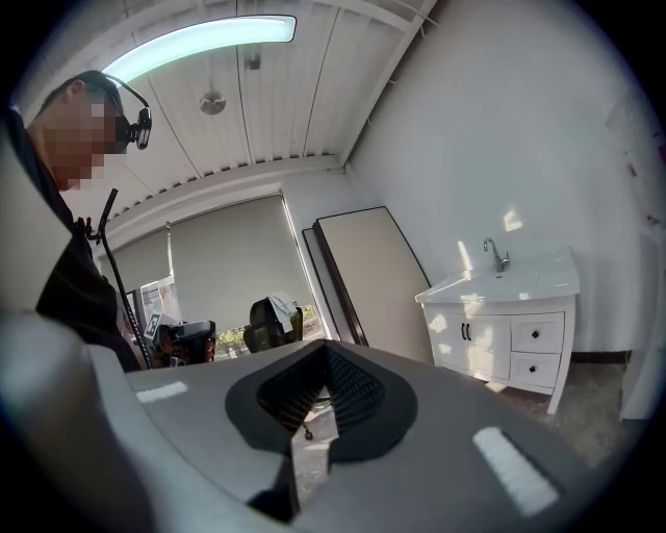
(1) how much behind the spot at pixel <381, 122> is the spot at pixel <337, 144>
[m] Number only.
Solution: 0.61
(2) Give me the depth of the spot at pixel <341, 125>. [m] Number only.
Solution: 1.69
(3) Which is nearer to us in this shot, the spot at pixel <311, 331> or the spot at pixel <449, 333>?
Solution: spot at pixel <449, 333>
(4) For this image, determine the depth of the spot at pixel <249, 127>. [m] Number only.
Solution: 1.33
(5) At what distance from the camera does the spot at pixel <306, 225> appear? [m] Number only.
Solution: 2.03
